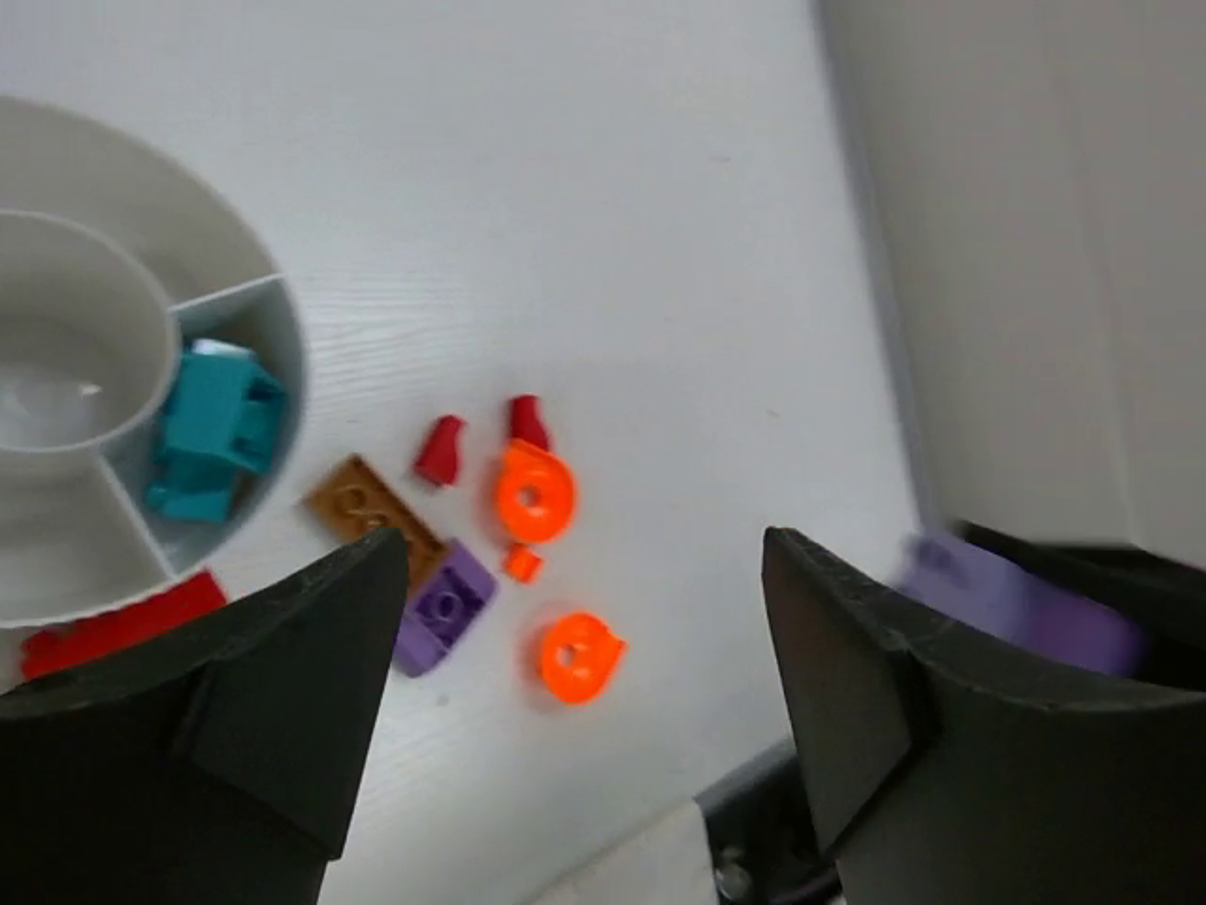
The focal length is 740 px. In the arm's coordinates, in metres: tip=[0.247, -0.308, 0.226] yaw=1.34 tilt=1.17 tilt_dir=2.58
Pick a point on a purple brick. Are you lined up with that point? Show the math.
Purple brick: pixel (441, 611)
Spot straight below the gripper: (293, 570)
Offset right in the image: about 0.066 m
Offset up in the image: about -0.019 m
Image right, in the arm's axes = (cos(yaw), sin(yaw)) = (cos(1.34), sin(1.34)) = (0.229, 0.973)
Image up, in the arm's axes = (-sin(yaw), cos(yaw)) = (-0.973, 0.229)
Move = offset right * image right + offset up * image up = 0.066 * (0.229, 0.973) + (-0.019) * (-0.973, 0.229) = (0.034, 0.060) m
Goal = tip + move = (0.247, -0.308) + (0.034, 0.060) = (0.281, -0.248) m
Length of the move = sqrt(0.034^2 + 0.060^2) = 0.069 m
Lined up (within 0.02 m)? 0.069 >= 0.02, so no
